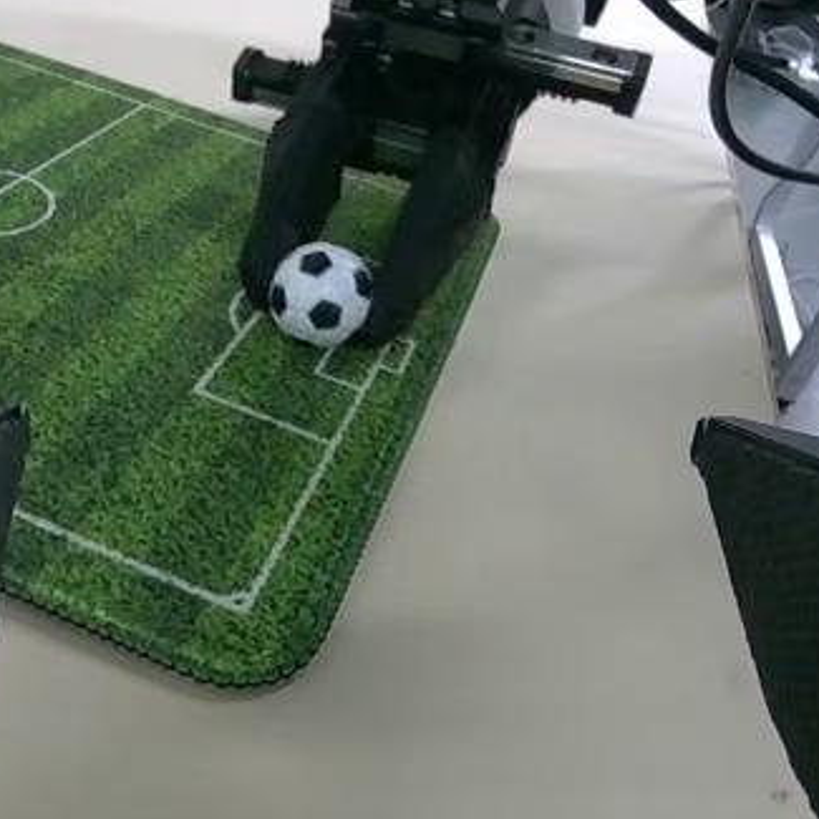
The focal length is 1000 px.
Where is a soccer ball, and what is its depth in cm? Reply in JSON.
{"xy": [323, 280], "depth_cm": 21.2}
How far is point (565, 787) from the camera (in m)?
0.141
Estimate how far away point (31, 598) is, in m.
0.148
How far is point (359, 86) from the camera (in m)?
0.256
